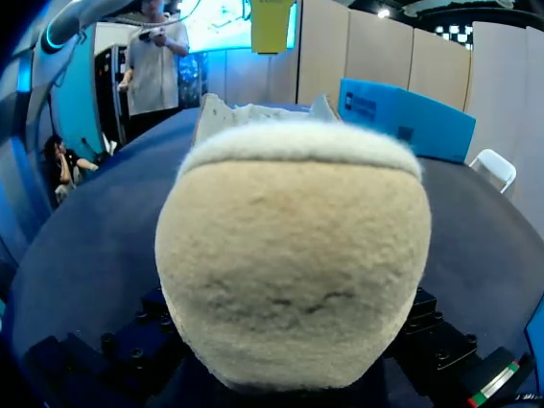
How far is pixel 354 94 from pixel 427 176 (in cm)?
33.8

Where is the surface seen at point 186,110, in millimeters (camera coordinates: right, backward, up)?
(-394, -789, 417)

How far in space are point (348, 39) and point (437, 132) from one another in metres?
2.127

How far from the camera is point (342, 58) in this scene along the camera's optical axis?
169.4cm

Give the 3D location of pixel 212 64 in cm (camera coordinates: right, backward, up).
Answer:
(-66.2, -170.0, 145.7)

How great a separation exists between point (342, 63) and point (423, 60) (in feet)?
3.518

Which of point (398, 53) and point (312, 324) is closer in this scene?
point (312, 324)

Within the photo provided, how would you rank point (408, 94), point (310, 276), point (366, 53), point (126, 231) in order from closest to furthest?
1. point (310, 276)
2. point (126, 231)
3. point (408, 94)
4. point (366, 53)

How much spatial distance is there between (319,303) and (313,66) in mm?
2135

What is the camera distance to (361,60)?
5.542ft

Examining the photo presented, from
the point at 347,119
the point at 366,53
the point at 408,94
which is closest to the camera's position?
the point at 408,94

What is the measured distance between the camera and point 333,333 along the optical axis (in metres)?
0.044

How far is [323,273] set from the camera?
0.135ft

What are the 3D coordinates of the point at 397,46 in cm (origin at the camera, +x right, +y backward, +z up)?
(139.6, -145.8, 185.2)

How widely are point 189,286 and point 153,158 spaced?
0.373m

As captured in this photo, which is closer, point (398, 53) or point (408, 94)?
point (408, 94)

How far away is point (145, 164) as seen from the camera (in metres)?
0.317

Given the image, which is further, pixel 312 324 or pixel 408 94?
pixel 408 94

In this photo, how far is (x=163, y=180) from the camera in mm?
263

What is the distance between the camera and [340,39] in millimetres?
1537

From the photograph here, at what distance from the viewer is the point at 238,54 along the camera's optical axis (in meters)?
1.586

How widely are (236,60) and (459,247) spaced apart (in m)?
2.186

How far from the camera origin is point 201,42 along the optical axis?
1.292 m
